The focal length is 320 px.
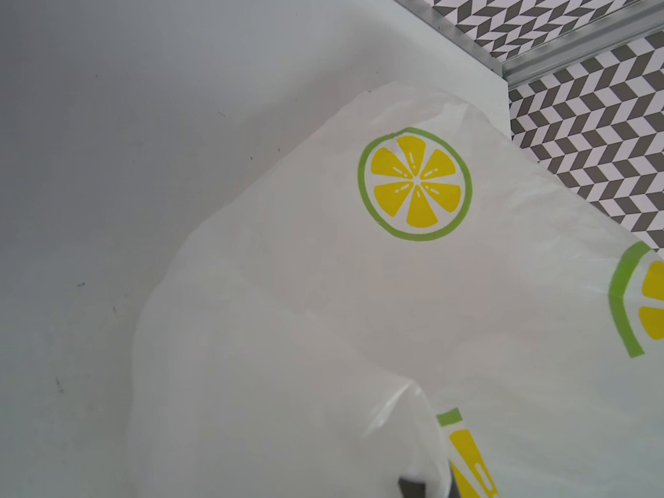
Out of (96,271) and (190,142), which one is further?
(190,142)

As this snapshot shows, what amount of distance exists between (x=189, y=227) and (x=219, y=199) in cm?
2.1

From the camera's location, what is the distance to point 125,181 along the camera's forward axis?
7.04 inches

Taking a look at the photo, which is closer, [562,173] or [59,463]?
[59,463]

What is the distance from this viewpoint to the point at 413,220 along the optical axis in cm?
20.9

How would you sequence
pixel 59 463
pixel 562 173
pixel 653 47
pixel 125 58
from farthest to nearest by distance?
pixel 562 173 → pixel 653 47 → pixel 125 58 → pixel 59 463

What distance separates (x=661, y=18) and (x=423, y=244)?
446 millimetres

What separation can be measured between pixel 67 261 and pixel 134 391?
0.190 feet

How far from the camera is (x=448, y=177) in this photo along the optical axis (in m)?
0.216

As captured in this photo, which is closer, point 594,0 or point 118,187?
point 118,187

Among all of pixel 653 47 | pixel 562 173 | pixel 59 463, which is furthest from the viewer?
pixel 562 173

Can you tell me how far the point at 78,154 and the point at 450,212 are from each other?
188 mm

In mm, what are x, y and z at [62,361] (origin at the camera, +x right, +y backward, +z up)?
(-105, -160, -44)

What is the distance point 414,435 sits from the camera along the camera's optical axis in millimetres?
114

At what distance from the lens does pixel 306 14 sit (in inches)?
9.81

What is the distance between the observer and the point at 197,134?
0.199 m

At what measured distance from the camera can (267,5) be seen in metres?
0.232

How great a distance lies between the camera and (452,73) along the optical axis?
1.207 feet

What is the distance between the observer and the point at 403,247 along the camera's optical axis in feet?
0.678

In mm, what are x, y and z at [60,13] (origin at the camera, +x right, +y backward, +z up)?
(-105, -174, 89)

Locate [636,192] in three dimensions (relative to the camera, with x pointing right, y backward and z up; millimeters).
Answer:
(416, -357, 79)

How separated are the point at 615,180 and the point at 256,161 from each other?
470 millimetres

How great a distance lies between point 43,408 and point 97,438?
22 millimetres
